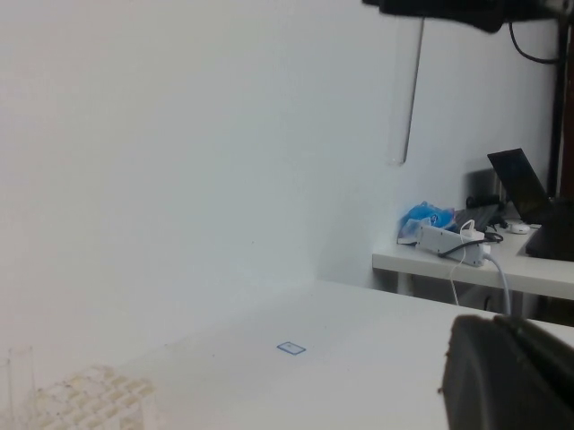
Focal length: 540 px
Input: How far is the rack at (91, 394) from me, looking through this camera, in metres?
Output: 0.377
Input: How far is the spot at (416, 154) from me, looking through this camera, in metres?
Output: 0.866
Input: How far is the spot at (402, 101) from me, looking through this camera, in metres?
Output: 0.812
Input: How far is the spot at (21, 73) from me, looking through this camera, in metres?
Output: 0.423
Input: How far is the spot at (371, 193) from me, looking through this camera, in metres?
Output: 0.800
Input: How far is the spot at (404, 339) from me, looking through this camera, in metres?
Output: 0.605
